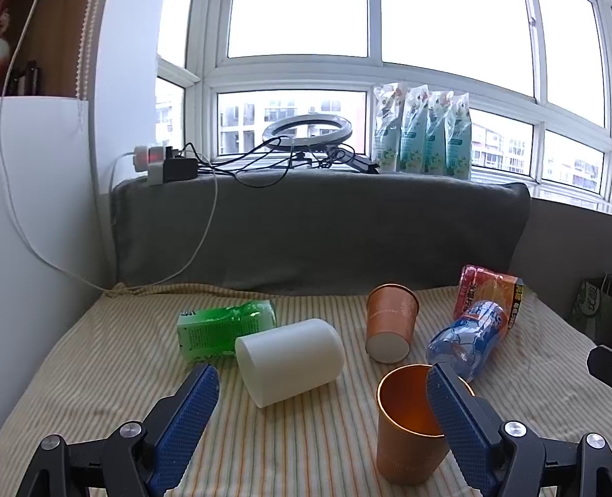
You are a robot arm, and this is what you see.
In camera coordinates, the white container located at x=290, y=360 has a depth of 271 mm.
The scene depth at the spot at x=475, y=359 is 267 mm.
The actual distance between the white container located at x=290, y=360 and the orange cup located at x=406, y=444 is close to 136 mm.
The camera is separated from the orange cup located at x=406, y=444 by 161 mm.
The segment joining the green packet located at x=222, y=323 and the blue bottle located at x=468, y=339 has a length of 269 mm.
The distance from the camera to the spot at x=576, y=348 is 311 mm.
The depth of the green packet located at x=222, y=323 is 336 mm.
The depth of the blue bottle located at x=468, y=339 minus the depth of the striped cloth located at x=277, y=467 comes out to 70 mm.
